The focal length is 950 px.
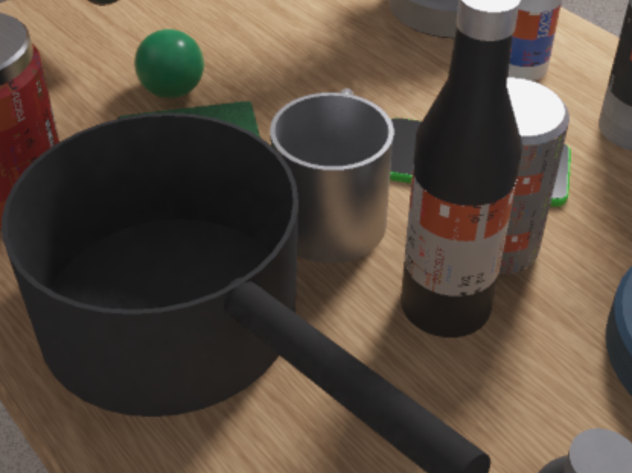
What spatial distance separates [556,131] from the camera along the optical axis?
0.562 m

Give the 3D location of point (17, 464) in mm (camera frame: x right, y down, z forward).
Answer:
(-403, 307, 1313)

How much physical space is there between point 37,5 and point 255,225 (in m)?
0.384

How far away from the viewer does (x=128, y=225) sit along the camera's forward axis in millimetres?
667

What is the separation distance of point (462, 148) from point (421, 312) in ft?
0.446

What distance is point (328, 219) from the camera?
621mm

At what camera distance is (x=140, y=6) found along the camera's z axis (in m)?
0.883

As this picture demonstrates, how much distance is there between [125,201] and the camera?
652mm

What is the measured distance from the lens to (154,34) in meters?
0.751

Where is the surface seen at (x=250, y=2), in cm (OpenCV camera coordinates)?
(-6.3, -22.3, 89.0)

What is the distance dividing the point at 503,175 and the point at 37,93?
1.027 ft

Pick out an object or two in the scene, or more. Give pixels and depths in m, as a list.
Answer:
- mug (338, 193): 0.605 m
- bottle (535, 6): 0.749 m

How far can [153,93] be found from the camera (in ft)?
2.506

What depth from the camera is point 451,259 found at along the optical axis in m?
0.555
